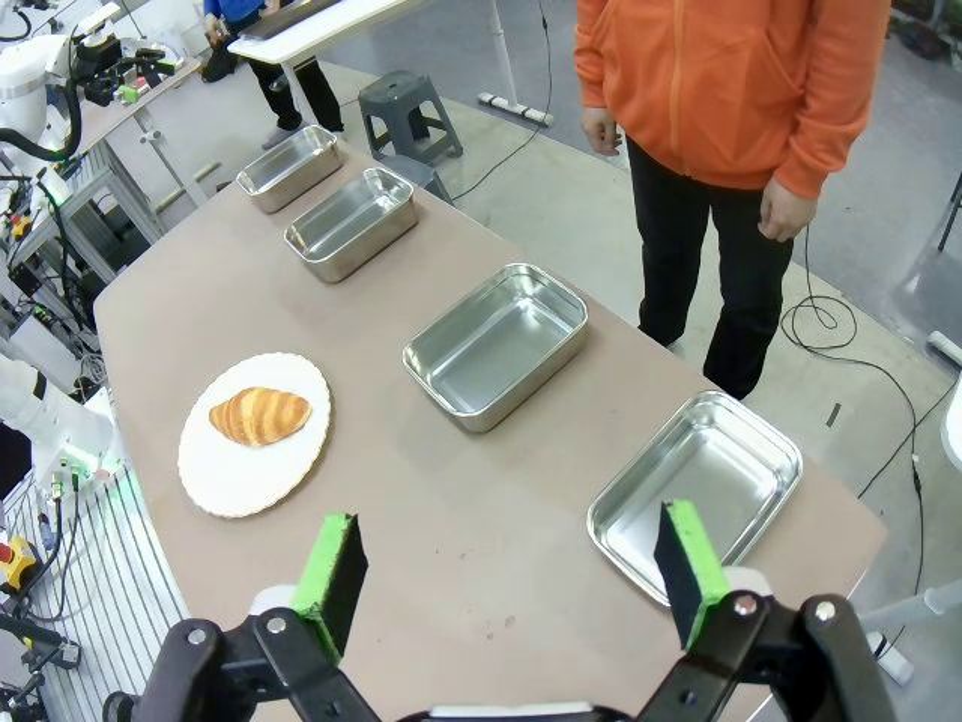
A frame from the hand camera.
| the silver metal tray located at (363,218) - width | 19 cm. |
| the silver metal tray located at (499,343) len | 19 cm. |
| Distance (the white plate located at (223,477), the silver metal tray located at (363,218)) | 44 cm. |
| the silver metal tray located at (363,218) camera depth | 81 cm. |
